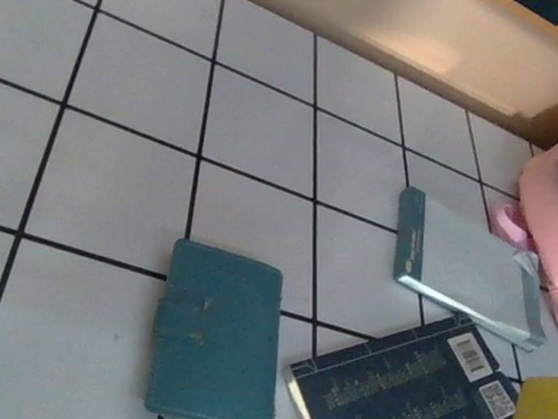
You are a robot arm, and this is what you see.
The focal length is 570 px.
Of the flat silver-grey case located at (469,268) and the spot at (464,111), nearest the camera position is the flat silver-grey case located at (469,268).
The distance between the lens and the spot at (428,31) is 59.1 cm.
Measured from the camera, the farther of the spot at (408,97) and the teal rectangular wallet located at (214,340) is the spot at (408,97).
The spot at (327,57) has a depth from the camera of 55.2 cm.
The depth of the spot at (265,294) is 36.4 cm.
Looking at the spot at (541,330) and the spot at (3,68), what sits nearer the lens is the spot at (3,68).
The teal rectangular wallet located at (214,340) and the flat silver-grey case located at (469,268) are 25.5 cm apart.
